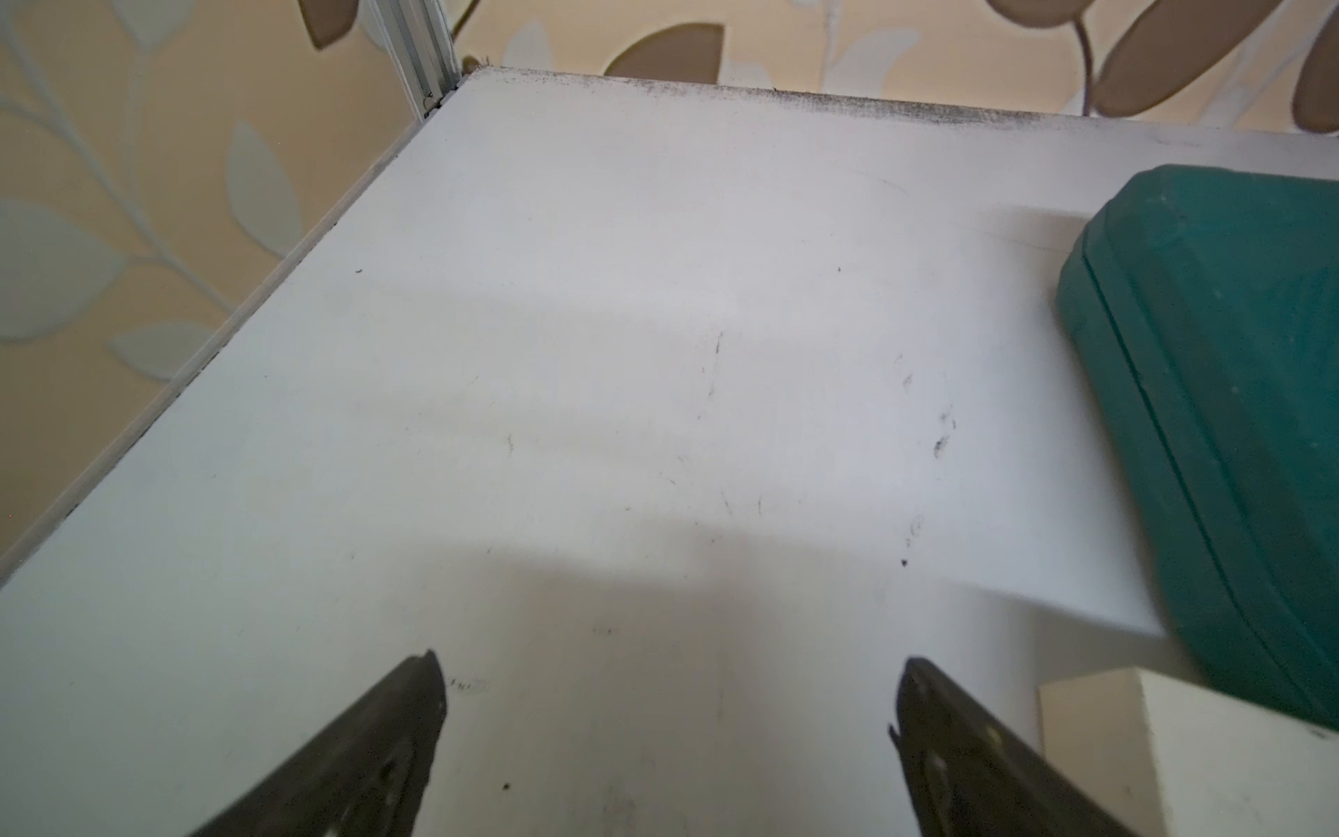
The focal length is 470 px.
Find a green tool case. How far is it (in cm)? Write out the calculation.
Location: (1197, 298)
Edges: (1198, 168), (1198, 660)
Apparent span = 660 - 168 = 492 px
Real span ~ 16.6 cm
Depth = focal length * real span / apparent span = 470 * 16.6 / 492 = 15.9 cm
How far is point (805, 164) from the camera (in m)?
0.29
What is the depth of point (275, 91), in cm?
29.0
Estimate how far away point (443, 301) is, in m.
0.23
